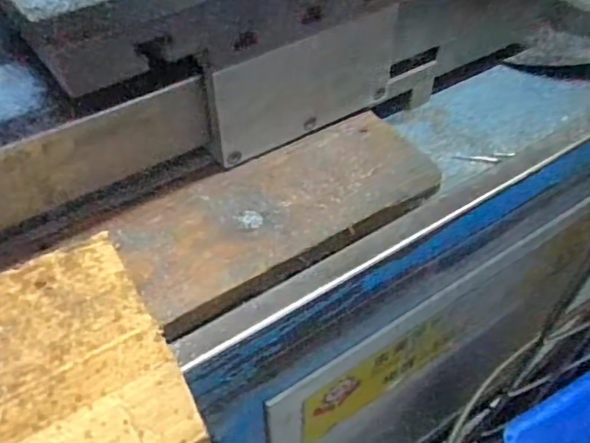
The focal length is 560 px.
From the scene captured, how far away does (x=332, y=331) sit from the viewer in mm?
454

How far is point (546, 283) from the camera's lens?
24.07 inches

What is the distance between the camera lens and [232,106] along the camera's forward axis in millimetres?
443

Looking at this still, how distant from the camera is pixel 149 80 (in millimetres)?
385

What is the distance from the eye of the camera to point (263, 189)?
1.545 ft

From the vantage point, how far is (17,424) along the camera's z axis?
331 millimetres

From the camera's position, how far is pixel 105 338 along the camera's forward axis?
1.218 feet

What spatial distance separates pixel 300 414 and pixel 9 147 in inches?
13.34

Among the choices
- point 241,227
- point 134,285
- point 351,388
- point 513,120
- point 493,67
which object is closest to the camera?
point 134,285

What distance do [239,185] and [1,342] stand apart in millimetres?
213

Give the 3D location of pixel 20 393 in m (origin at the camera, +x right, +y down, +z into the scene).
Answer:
(-0.172, 0.108, 0.346)

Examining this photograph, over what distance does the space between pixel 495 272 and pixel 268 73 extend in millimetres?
324

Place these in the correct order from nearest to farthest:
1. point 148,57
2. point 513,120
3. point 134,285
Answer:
1. point 148,57
2. point 134,285
3. point 513,120

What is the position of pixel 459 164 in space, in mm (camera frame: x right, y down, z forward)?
(159, -55, 554)

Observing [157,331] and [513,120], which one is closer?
[157,331]

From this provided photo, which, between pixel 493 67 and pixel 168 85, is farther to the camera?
pixel 493 67

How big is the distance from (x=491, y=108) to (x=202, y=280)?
396mm

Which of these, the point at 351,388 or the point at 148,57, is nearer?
the point at 148,57

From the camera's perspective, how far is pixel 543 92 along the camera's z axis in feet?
2.105

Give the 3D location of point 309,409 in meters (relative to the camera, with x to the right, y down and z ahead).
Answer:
(0.013, 0.177, 0.532)

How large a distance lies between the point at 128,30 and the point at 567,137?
1.277 ft

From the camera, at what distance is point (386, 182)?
48.5 centimetres

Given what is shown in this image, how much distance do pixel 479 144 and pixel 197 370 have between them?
1.224 ft
